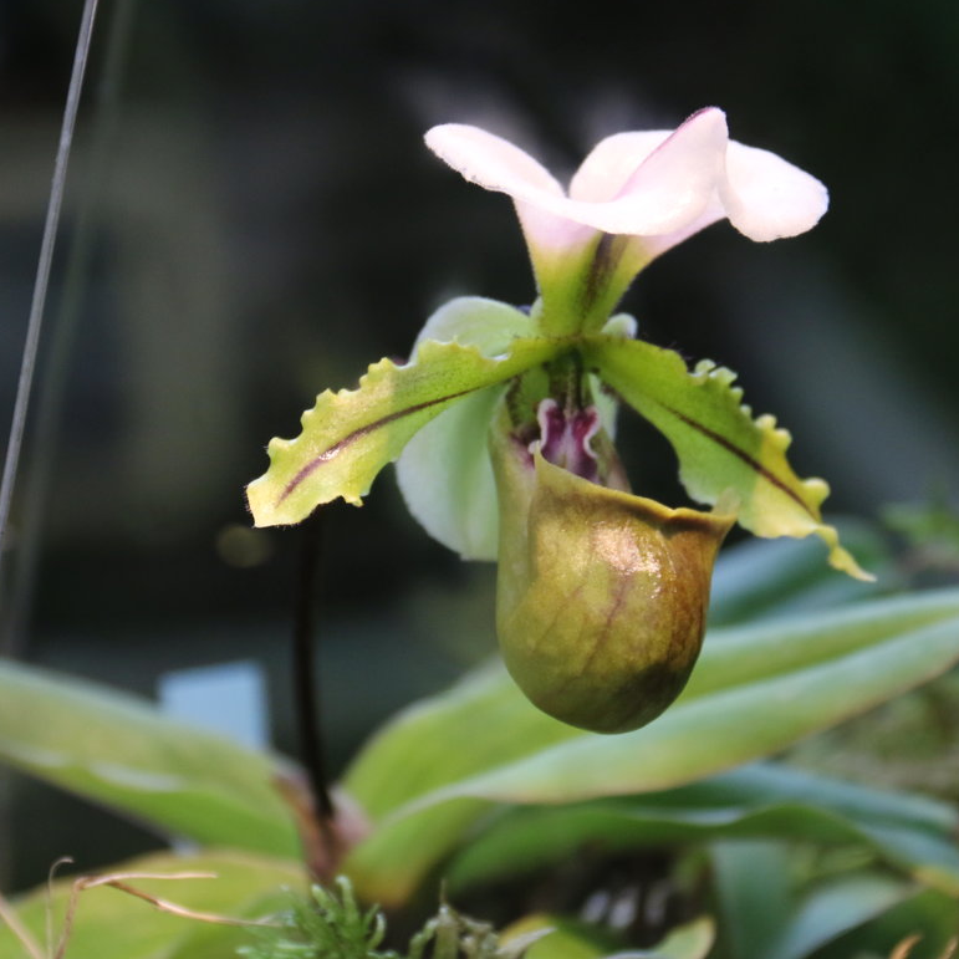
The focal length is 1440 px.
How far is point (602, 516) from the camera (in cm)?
14.2
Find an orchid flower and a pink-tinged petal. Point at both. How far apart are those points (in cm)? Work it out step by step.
Orchid flower: pixel (556, 413), depth: about 15.7 cm
Pink-tinged petal: pixel (634, 198), depth: about 13.8 cm
Difference in the image plane: about 2.1 cm
Depth difference = 15.7 - 13.8 = 1.9 cm
Straight-line distance = sqrt(difference in the image plane^2 + depth difference^2) = sqrt(2.1^2 + 1.9^2) = 2.8 cm
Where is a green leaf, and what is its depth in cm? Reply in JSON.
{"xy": [663, 751], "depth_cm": 17.6}
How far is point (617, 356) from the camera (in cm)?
16.1
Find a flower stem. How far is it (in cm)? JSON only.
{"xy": [309, 676], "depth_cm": 17.7}
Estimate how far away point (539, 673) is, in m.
0.144
